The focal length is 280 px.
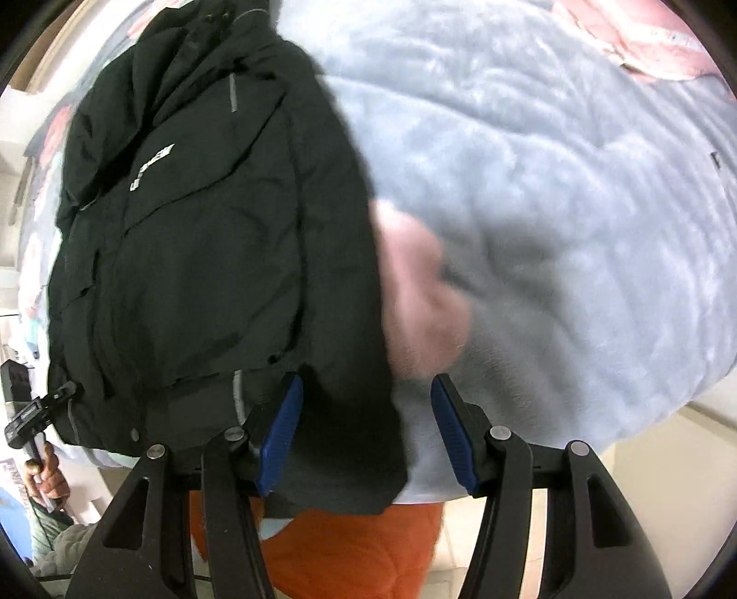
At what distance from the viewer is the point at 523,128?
5.31 inches

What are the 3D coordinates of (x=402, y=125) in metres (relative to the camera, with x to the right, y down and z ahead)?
(0.022, -0.114, 0.150)

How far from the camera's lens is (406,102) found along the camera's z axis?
150mm

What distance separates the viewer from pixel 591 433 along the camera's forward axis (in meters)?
0.122

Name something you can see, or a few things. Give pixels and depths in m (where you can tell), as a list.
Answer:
- jacket [207, 239]: 0.158 m
- blanket [576, 207]: 0.129 m
- orange quilt [349, 549]

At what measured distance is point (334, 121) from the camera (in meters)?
0.141

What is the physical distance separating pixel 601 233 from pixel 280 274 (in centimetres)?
19.3

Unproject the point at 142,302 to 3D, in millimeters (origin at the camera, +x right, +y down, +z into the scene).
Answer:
(-173, -5, 169)

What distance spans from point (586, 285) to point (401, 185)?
0.124 meters

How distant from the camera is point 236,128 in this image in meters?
0.161

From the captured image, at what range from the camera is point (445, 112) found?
0.145 meters

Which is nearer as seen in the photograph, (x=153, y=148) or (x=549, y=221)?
(x=549, y=221)

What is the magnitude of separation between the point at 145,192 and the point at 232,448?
23.7 cm

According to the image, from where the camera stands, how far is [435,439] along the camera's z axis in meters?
0.143

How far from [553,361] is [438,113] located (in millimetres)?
165

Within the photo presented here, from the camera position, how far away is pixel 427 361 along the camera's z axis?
0.146 m

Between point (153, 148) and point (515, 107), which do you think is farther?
point (153, 148)
